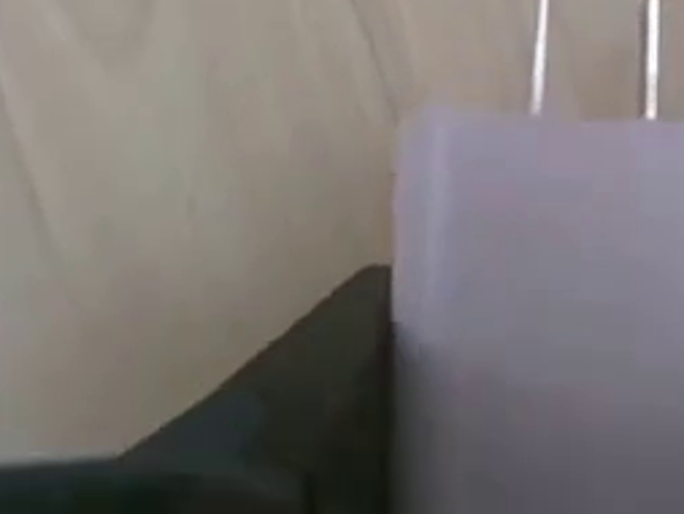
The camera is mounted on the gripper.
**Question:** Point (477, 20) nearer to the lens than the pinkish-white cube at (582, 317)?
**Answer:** no

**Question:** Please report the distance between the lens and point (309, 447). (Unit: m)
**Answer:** approx. 0.066 meters

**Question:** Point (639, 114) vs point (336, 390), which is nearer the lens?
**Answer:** point (336, 390)

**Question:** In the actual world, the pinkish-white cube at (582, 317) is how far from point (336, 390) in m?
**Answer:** approx. 0.024 meters

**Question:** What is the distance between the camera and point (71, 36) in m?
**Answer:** approx. 0.110 meters

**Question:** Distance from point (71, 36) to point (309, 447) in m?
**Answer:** approx. 0.066 meters

